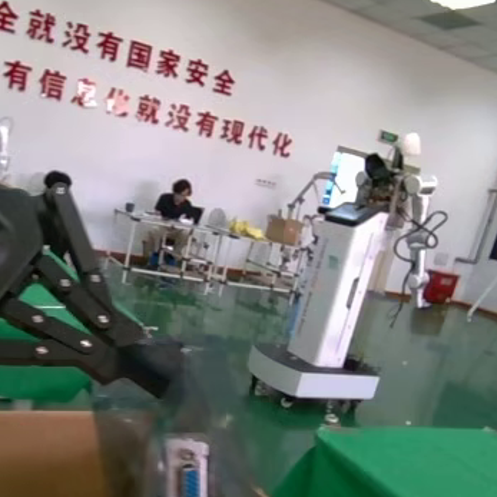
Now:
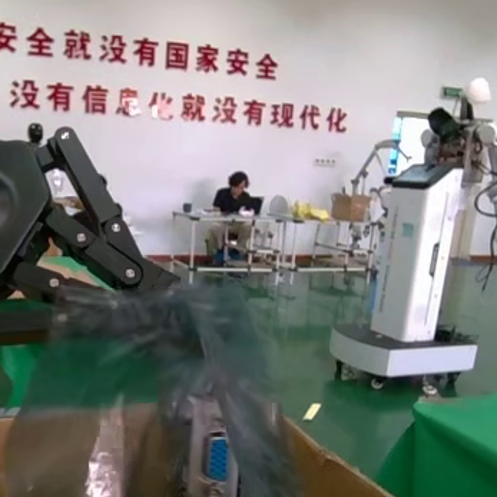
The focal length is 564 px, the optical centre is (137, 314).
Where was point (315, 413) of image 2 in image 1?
[228, 422]
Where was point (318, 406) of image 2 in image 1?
[231, 416]
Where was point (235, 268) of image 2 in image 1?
[168, 273]
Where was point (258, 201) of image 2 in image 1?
[198, 211]
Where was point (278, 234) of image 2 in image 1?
[213, 246]
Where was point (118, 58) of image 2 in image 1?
[80, 47]
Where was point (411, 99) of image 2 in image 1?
[352, 137]
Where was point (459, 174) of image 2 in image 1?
[384, 217]
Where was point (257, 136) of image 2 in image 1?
[205, 148]
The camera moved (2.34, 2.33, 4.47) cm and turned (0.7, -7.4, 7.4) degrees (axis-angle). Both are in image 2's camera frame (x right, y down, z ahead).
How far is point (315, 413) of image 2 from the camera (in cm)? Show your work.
In image 1: (228, 422)
Lens distortion: small
Without the rotation = (228, 422) rotated by (-0.7, 7.4, -7.4) degrees = (319, 415)
Parallax in x = 319 − 315 = 4 px, too small to triangulate
Depth ≈ 269.7 cm
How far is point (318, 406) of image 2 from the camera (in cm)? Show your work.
In image 1: (231, 416)
Lens distortion: small
Without the rotation = (231, 416) rotated by (-0.7, 7.4, -7.4) degrees = (321, 408)
Parallax in x = 321 − 318 = 3 px, too small to triangulate
Depth ≈ 277.6 cm
